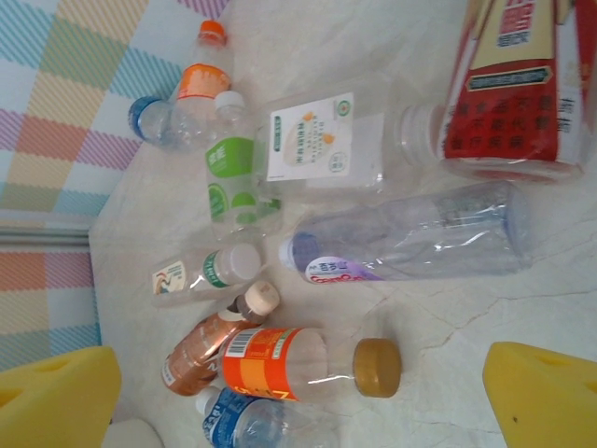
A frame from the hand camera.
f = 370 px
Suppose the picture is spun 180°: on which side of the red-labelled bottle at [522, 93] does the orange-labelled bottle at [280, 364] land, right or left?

Right

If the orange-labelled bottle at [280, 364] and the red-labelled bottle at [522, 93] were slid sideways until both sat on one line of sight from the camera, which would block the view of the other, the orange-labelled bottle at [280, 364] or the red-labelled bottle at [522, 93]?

The red-labelled bottle

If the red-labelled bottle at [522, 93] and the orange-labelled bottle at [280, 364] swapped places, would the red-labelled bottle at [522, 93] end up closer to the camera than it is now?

No

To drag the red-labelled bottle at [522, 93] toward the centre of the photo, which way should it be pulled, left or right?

Left

